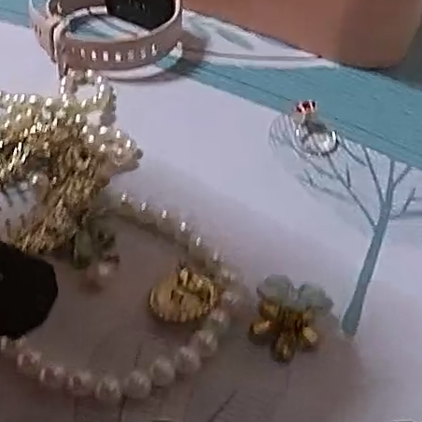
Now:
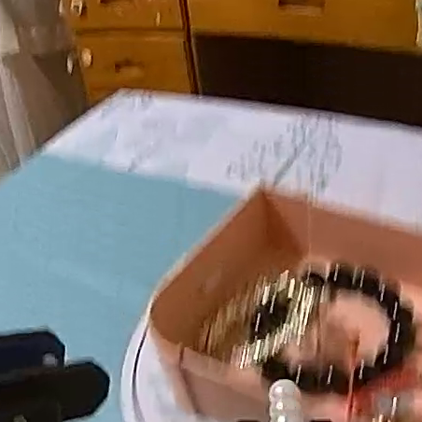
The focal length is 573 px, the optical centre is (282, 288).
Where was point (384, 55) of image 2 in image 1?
out of view
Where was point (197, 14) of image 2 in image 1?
out of view
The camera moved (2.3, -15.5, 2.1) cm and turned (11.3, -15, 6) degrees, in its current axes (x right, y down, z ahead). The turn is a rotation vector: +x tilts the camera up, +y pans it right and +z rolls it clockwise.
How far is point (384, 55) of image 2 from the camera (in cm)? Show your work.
Match in image 1: out of view, so can't triangulate
Depth: about 99.2 cm
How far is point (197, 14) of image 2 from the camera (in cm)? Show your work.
Match in image 1: out of view, so can't triangulate
Depth: about 98.5 cm
